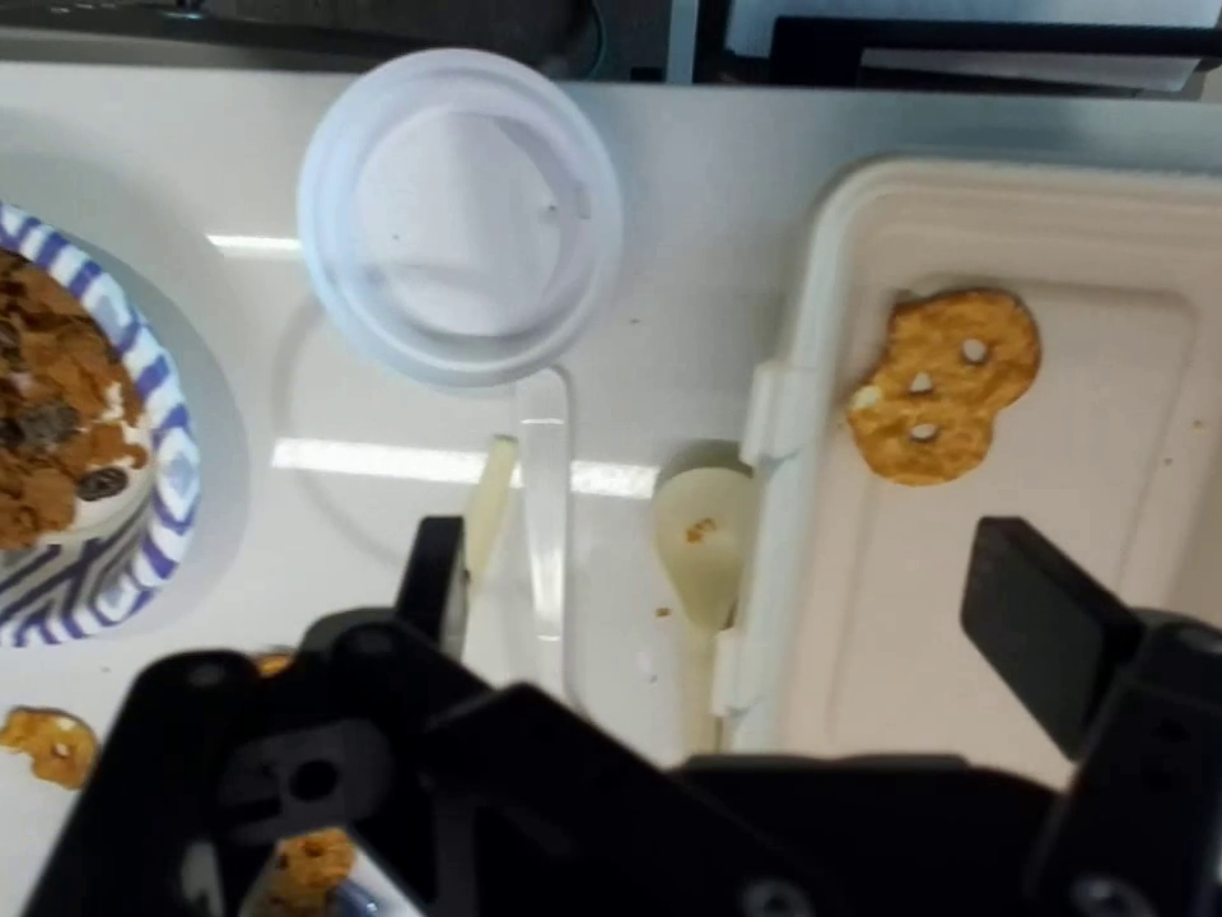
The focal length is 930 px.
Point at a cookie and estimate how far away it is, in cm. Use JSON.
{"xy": [956, 371], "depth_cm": 26.9}
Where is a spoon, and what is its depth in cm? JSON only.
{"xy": [708, 498], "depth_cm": 29.6}
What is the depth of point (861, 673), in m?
0.31
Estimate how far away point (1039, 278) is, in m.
0.26
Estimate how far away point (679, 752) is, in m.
0.33
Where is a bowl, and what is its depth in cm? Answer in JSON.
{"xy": [46, 594], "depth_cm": 31.4}
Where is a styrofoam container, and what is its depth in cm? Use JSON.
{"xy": [1166, 460], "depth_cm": 27.0}
